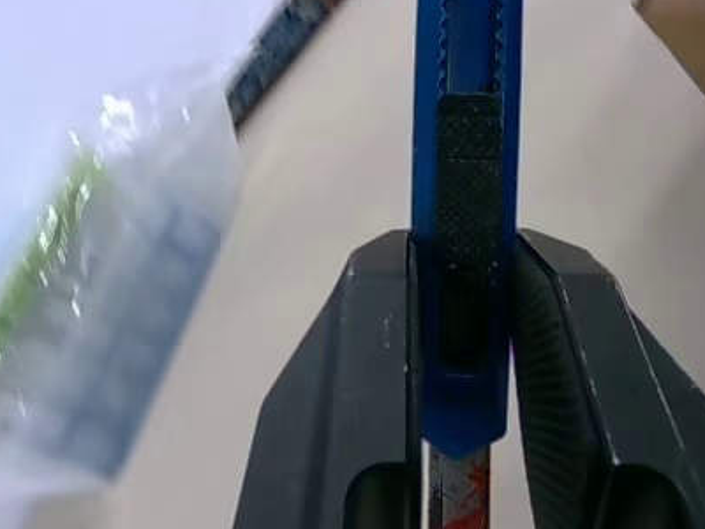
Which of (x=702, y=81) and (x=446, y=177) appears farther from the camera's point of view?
(x=702, y=81)

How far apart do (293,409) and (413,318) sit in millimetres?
15

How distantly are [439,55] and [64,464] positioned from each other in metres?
0.460

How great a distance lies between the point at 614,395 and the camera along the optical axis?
62mm

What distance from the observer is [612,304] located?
7.1 centimetres

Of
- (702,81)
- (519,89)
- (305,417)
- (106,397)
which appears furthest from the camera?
(106,397)

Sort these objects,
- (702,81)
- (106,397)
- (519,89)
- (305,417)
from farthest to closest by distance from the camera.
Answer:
(106,397)
(702,81)
(519,89)
(305,417)

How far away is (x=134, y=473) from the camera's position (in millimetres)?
455

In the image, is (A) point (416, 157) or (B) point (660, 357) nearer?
(B) point (660, 357)

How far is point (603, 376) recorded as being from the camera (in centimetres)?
6.4

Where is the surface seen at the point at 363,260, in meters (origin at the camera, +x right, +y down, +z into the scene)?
(0.002, -0.001, 0.084)

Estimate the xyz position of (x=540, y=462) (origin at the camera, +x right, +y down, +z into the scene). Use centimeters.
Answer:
(2.1, 2.2, 7.7)

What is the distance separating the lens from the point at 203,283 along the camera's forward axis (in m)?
0.546

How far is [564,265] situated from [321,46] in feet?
2.010

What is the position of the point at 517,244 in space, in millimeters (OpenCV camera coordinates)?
(21, -3, 88)

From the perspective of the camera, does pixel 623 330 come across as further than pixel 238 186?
No

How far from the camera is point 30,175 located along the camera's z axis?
2.072ft

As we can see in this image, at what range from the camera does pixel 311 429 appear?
6.4cm

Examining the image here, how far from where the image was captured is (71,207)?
501mm

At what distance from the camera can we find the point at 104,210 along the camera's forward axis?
0.515 meters

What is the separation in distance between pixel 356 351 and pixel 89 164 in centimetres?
51.6

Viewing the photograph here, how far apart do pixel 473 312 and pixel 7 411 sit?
0.450 meters
